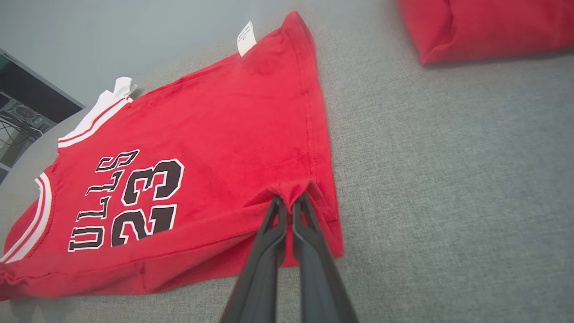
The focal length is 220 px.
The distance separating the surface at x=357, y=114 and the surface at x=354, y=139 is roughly 0.9 inches.
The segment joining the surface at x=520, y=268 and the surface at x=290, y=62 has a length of 9.3 inches.
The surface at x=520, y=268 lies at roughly 4.3 inches from the camera.
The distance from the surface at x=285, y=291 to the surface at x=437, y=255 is 3.8 inches.
